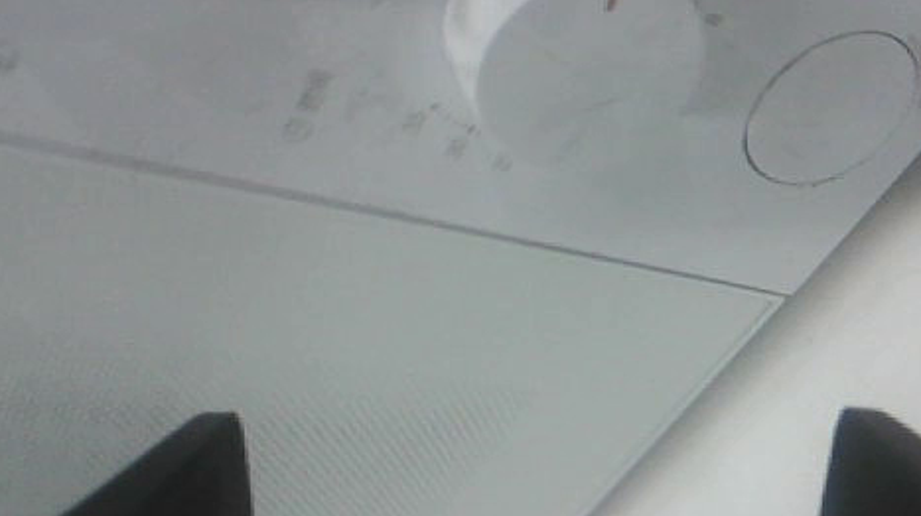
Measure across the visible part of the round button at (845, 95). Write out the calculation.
Real size ≈ 3.4 cm
Edges: (759, 173), (902, 46)
Size in pixels = √((902 − 759)² + (173 − 46)²) = 191 px
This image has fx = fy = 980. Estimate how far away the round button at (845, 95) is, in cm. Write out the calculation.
Depth = focal length × real size / size in pixels = 980 × 3.4 / 191 = 17.4 cm
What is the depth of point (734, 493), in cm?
25.3
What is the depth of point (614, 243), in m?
0.20
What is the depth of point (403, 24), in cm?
14.9
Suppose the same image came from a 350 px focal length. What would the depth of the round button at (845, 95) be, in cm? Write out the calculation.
Depth = focal length × real size / size in pixels = 350 × 3.4 / 191 = 6.2 cm
